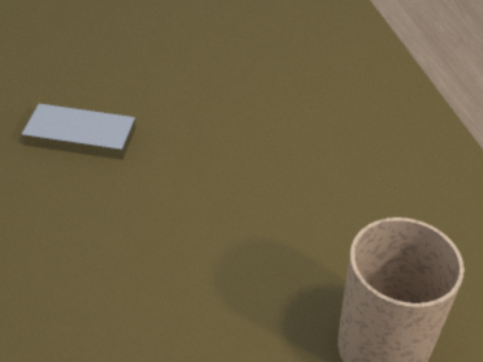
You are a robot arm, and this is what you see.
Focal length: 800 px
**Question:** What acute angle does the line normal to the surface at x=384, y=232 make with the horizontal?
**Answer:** 1°

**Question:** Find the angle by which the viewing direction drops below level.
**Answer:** 46°

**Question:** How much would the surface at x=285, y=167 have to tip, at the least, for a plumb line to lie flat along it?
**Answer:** 90°

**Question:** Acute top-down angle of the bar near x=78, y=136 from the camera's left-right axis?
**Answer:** 10°

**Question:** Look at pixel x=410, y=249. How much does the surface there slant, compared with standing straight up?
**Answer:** 2°

